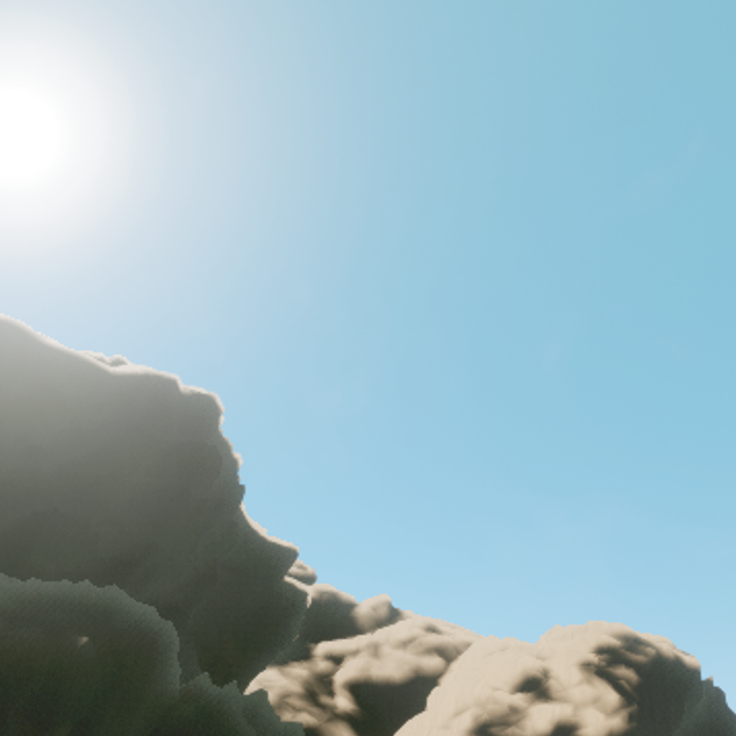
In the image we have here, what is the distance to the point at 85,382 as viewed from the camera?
36273 mm

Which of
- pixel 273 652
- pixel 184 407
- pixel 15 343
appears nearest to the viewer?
pixel 15 343

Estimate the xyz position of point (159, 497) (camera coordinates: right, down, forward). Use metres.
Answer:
(-11.92, 7.58, 35.97)

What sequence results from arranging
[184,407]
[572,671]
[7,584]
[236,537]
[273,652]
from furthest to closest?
[572,671], [273,652], [236,537], [184,407], [7,584]

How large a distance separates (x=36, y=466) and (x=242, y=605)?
74.8ft

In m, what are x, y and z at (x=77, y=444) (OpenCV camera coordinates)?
(-14.88, 4.06, 32.11)

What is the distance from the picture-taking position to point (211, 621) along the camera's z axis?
146 feet

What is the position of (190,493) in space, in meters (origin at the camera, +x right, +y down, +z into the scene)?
(-10.71, 7.75, 38.05)

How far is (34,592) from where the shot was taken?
15426 millimetres

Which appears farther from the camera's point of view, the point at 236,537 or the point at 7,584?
the point at 236,537

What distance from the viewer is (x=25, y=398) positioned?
31.5m

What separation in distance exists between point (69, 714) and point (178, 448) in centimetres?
2628

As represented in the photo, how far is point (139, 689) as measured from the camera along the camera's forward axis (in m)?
14.8

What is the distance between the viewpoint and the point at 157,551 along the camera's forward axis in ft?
119

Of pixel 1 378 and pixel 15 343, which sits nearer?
pixel 1 378

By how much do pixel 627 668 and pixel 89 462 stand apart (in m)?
71.8

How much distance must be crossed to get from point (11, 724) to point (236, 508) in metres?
34.0

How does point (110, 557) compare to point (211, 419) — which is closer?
point (110, 557)

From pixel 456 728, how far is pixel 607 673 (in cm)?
1958

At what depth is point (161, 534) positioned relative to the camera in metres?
36.4

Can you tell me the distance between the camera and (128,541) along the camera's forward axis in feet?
114

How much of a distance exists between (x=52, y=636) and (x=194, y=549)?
27.1m

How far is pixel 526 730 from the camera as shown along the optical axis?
70.1 m
